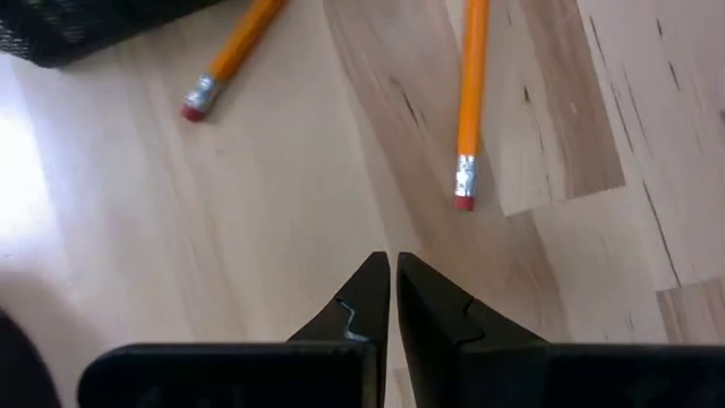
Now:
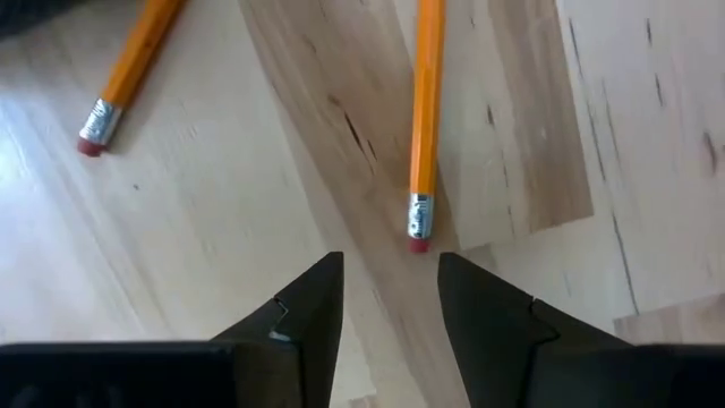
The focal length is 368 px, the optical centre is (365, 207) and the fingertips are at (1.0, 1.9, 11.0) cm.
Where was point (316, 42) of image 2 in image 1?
[383, 36]
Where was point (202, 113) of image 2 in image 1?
[285, 92]
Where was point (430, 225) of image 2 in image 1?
[476, 185]
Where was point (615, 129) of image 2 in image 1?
[637, 104]
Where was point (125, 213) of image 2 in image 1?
[207, 174]
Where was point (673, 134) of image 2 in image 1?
[690, 110]
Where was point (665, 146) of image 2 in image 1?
[684, 121]
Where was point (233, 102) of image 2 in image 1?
[311, 84]
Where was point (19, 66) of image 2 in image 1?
[145, 54]
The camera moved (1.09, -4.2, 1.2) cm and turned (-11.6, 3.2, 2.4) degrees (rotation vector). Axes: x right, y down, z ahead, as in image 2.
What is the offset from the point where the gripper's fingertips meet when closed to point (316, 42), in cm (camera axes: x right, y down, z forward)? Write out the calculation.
Match in image 1: (383, 36)
Lens distortion: small
Without the rotation = (383, 36) rotated by (11.6, -3.2, -2.4) degrees = (354, -66)
Parallax in y = -66 - 42 = -108 px
Pixels from centre = -66 - 207 = -273 px
Depth = (focal length * move down - pixels from centre * move ahead) / parallax = (368 * (-4.2) - (-273) * 1.2) / (-108) = (-1545.6 - (-327.6)) / (-108) = -1218 / (-108) = 11.3 cm
Right of the camera = (x - centre x) * depth / focal length = (316 - 365) * 11.3 / 368 = -1.5 cm
Down from the camera = (y - centre y) * depth / focal length = (42 - 207) * 11.3 / 368 = -5.1 cm
From the fingertips = (right, down, depth) - fingertips = (-1.5, -5.1, 11.3) - (1.0, 1.9, 11.0) = (-2.5, -7.0, 0.3) cm
Between the fingers? no
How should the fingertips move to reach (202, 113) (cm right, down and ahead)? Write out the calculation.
Match in image 1: (285, 92)
Lens distortion: small
Without the rotation = (285, 92) rotated by (11.6, -3.2, -2.4) degrees = (248, 5)
Parallax in y = 5 - 113 = -108 px
Pixels from centre = 5 - 207 = -202 px
Depth = (focal length * move down - pixels from centre * move ahead) / parallax = (368 * (-4.2) - (-202) * 1.2) / (-108) = (-1545.6 - (-242.4)) / (-108) = -1303.2 / (-108) = 12.1 cm
Right of the camera = (x - centre x) * depth / focal length = (202 - 365) * 12.1 / 368 = -5.4 cm
Down from the camera = (y - centre y) * depth / focal length = (113 - 207) * 12.1 / 368 = -3.1 cm
From the fingertips = (right, down, depth) - fingertips = (-5.4, -3.1, 12.1) - (1.0, 1.9, 11.0) = (-6.4, -5.0, 1.1) cm
Between the fingers? no
